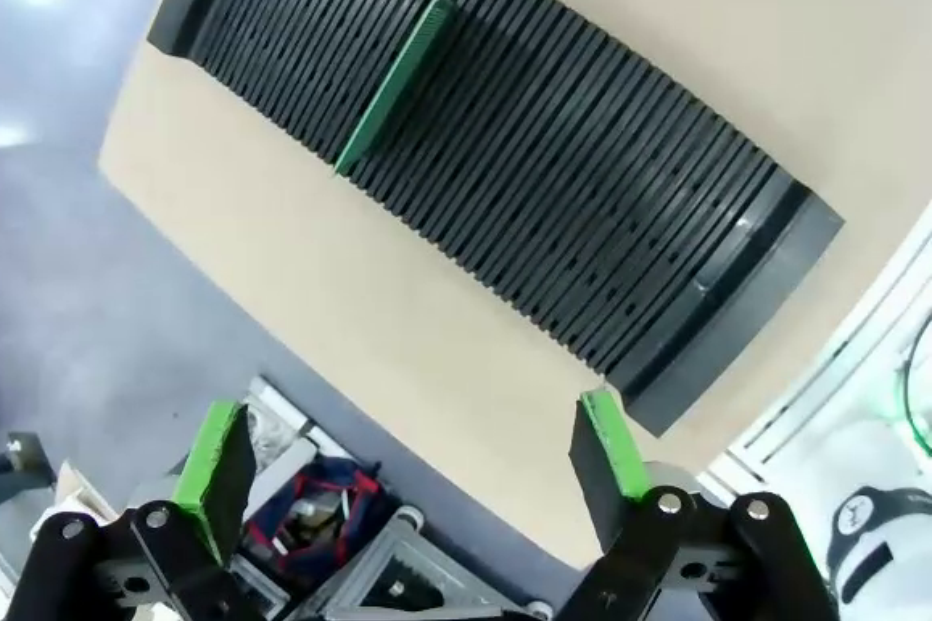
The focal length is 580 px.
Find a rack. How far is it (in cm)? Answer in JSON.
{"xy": [546, 158], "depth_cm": 35.3}
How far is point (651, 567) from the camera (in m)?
0.079
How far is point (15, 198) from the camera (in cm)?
207.1
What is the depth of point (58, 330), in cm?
211.2
